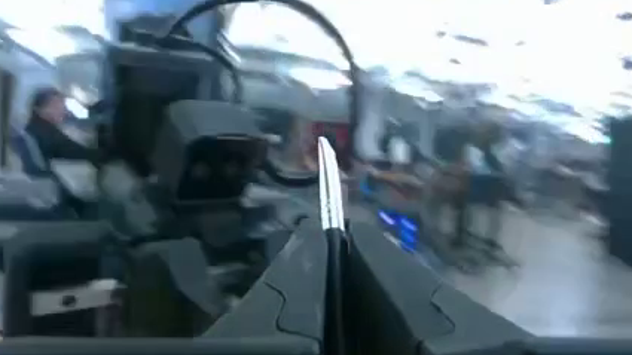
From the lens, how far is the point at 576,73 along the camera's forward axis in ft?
15.085

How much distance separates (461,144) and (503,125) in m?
0.451

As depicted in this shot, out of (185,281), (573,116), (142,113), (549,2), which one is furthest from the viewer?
(573,116)

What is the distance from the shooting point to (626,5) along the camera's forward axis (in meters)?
4.228

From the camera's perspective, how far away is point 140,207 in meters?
0.232

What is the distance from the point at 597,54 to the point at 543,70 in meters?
0.463

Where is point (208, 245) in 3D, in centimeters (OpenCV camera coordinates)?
(-5.1, 3.2, 22.9)

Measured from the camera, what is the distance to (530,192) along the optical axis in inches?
196.18

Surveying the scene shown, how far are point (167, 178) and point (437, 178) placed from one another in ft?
15.686

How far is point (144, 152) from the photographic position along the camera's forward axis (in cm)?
26.1

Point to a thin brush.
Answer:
(327, 205)

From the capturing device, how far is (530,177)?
4.949m

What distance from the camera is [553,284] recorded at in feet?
13.706

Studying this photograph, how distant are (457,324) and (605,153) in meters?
5.637

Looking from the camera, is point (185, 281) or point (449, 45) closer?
point (185, 281)

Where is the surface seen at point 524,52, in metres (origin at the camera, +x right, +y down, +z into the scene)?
(1.938, -1.169, 4.548)

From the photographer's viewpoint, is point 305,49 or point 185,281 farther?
point 305,49

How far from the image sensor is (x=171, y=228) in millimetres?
228
